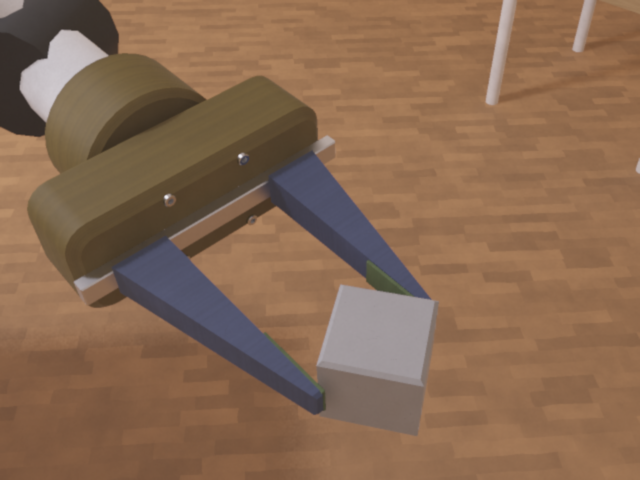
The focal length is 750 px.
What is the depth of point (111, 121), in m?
0.291
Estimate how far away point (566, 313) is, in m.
1.241
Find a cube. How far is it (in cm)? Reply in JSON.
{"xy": [377, 359], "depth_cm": 22.7}
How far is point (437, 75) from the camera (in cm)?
184.2
